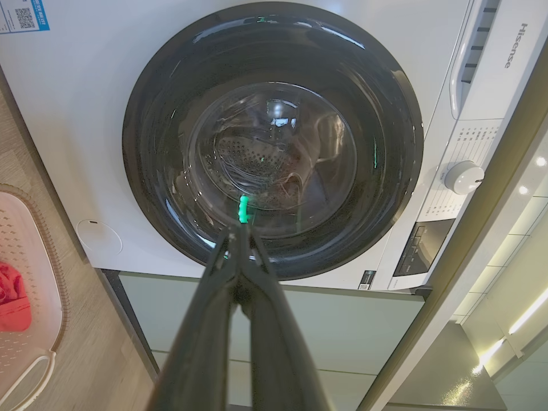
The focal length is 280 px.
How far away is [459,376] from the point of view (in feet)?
4.141

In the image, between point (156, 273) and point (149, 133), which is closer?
point (149, 133)

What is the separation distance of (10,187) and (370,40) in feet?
1.628

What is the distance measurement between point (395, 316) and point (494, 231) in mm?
318

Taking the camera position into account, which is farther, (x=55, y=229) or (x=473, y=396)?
(x=473, y=396)

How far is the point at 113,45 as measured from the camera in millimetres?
378

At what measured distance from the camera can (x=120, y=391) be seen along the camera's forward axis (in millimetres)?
907

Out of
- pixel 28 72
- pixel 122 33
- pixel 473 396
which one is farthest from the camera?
pixel 473 396

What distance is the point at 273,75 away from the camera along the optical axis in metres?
0.400

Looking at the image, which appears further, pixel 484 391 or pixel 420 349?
pixel 484 391

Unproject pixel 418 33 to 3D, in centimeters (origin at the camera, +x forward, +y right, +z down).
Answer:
(35.8, 18.2, -21.6)

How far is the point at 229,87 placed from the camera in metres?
0.414

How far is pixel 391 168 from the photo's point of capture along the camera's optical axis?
0.436 metres

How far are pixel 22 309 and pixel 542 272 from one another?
59.20 inches

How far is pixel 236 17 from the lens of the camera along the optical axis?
1.109 ft

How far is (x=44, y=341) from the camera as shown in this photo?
1.350 ft

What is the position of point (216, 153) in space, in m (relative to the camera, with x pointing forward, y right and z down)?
(0.490, -0.104, -0.092)

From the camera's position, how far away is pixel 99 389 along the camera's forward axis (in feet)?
2.561

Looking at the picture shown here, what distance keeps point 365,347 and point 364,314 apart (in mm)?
153

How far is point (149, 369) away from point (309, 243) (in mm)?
968

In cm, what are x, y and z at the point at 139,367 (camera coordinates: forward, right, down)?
(104.3, -52.0, 63.2)

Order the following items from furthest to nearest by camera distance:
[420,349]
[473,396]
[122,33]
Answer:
1. [473,396]
2. [420,349]
3. [122,33]

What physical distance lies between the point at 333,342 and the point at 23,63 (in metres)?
0.928
